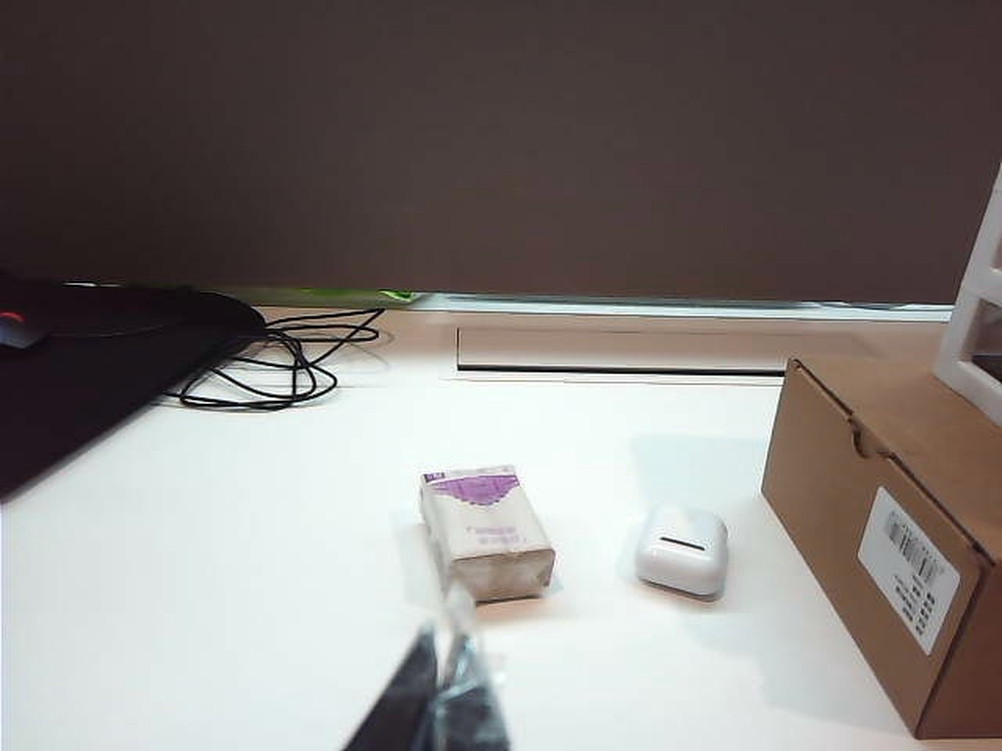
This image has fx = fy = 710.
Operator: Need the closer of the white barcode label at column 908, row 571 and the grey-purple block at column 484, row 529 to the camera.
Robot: the white barcode label
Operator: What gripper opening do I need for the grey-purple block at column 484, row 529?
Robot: 5.3 cm
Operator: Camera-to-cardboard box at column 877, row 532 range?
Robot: 31.9 cm
